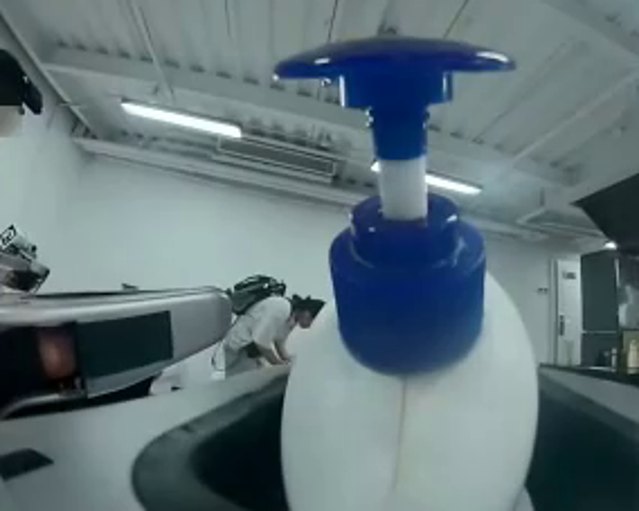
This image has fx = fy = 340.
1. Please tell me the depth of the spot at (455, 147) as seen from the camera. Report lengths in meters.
2.74 m.
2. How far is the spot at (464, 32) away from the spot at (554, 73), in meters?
0.72 m.
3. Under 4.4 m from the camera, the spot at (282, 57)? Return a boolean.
True
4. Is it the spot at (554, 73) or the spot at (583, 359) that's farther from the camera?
The spot at (583, 359).
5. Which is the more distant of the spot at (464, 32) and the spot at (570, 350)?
The spot at (570, 350).
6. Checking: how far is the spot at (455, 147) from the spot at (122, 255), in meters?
3.71 m.
